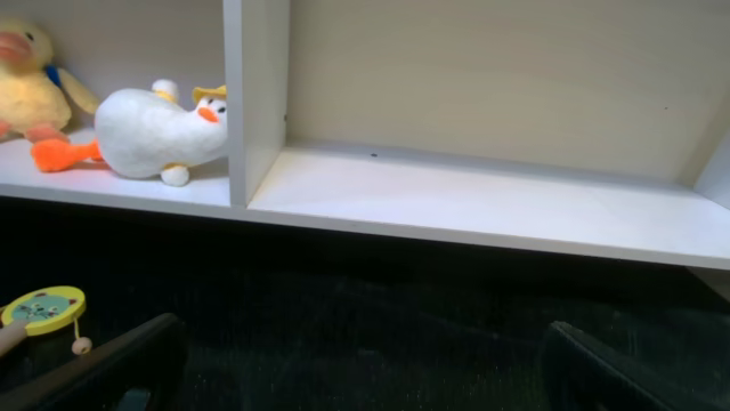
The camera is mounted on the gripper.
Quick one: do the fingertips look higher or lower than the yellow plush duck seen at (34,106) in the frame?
In the frame, the fingertips appear lower than the yellow plush duck seen at (34,106).

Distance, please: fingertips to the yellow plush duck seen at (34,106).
It's 16.4 in.

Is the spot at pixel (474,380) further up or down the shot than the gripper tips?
The spot at pixel (474,380) is further down in the shot.

